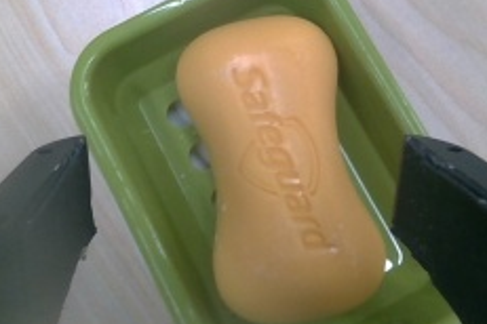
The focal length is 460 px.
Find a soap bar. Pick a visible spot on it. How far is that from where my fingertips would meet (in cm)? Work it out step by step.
Where the fingertips would meet: pixel (239, 163), depth ≈ 11.2 cm
Soap bar: pixel (279, 169), depth ≈ 12.9 cm
Forward = object depth - fingertip depth = 12.9 - 11.2 = 1.7 cm
Right of the fingertips ≈ 1.2 cm
Down from the fingertips ≈ 0.3 cm
Straight-line distance = √(forward² + right² + down²) = √(1.7² + 1.2² + 0.3²) = 2.1 cm
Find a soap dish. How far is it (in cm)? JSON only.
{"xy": [163, 194], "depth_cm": 15.7}
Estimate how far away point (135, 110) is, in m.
0.165
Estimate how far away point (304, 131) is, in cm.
13.1
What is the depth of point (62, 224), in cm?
8.3
